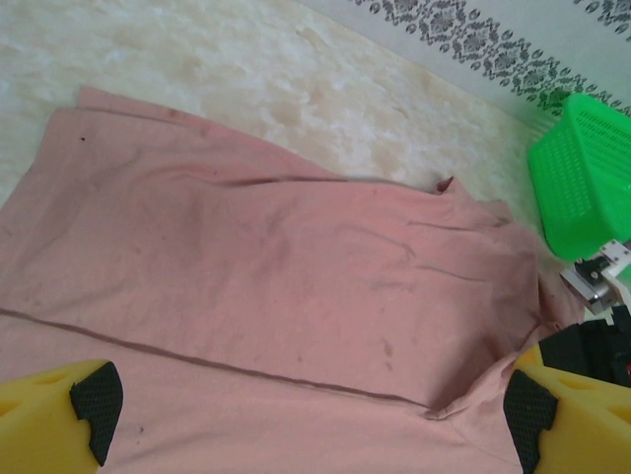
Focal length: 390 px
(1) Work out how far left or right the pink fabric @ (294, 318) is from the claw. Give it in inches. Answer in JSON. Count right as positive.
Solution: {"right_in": -0.6}
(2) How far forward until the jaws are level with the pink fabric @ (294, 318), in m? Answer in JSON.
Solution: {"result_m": 0.209}
